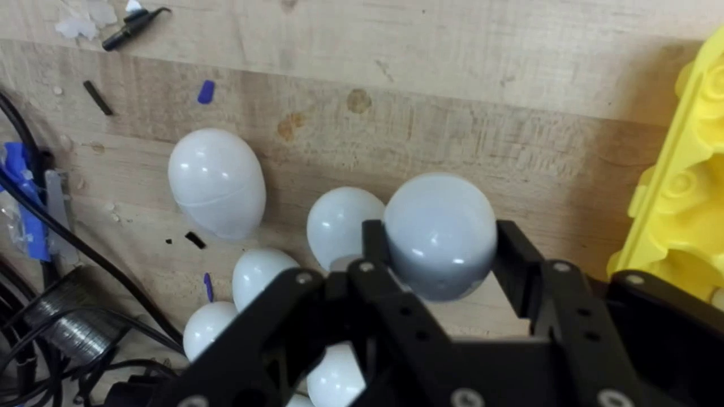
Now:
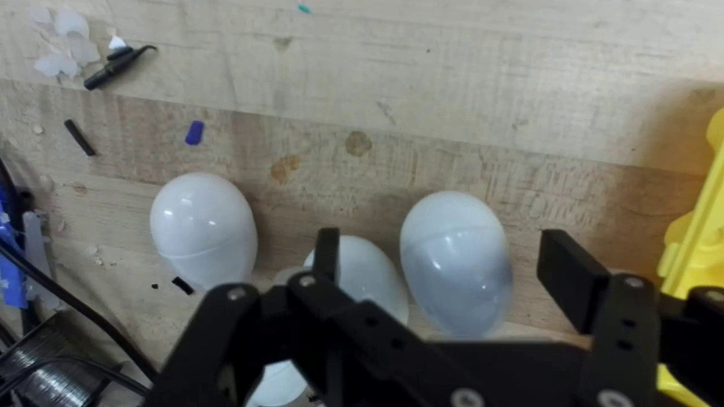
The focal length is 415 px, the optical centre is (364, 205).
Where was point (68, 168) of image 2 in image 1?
[86, 128]
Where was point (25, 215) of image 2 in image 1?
[46, 172]
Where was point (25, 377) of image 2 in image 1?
[50, 325]
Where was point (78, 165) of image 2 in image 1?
[96, 124]
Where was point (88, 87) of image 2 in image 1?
[106, 48]
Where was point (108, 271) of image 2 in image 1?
[124, 227]
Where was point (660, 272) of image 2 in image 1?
[630, 214]
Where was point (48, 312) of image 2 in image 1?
[67, 267]
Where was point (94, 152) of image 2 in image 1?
[111, 112]
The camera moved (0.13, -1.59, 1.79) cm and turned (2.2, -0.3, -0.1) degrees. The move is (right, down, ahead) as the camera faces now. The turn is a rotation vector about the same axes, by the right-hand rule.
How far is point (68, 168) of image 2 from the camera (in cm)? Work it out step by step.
Same point in image 1: (86, 128)
Lens distortion: small
Without the rotation = (86, 128) rotated by (-2.2, 0.3, 0.1) degrees = (91, 144)
Disparity in y = 144 - 168 = -24 px
Pixels from centre = 144 - 205 = -61 px
Depth = (focal length * move down - pixels from centre * move ahead) / disparity = (415 * (-1.59) - (-61) * 1.79) / (-24) = (-659.85 - (-109.19)) / (-24) = -550.66 / (-24) = 22.9 cm
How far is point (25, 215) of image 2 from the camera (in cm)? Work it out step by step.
Same point in image 1: (46, 172)
Lens distortion: small
Without the rotation = (46, 172) rotated by (-2.2, 0.3, 0.1) degrees = (50, 188)
Disparity in y = 188 - 215 = -27 px
Pixels from centre = 188 - 205 = -17 px
Depth = (focal length * move down - pixels from centre * move ahead) / disparity = (415 * (-1.59) - (-17) * 1.79) / (-27) = (-659.85 - (-30.43)) / (-27) = -629.42 / (-27) = 23.3 cm
